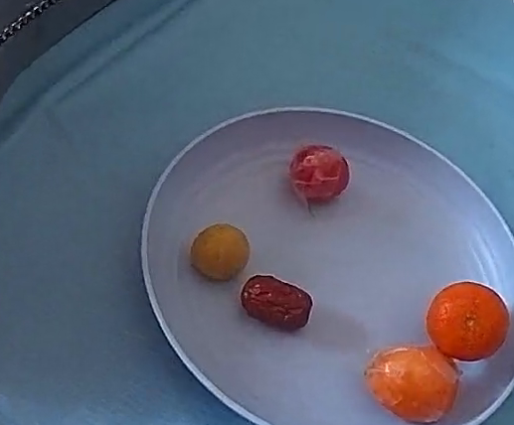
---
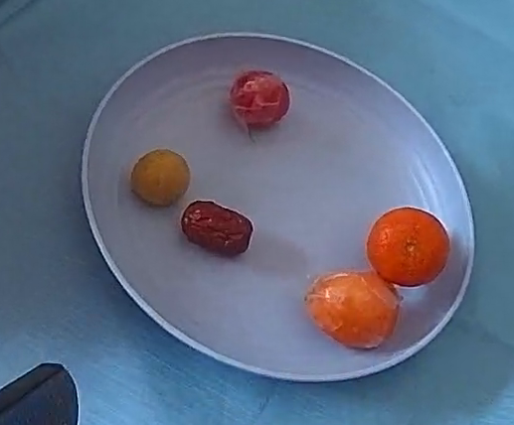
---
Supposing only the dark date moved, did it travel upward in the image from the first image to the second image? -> yes
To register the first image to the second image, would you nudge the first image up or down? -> up
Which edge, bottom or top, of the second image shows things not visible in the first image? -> bottom
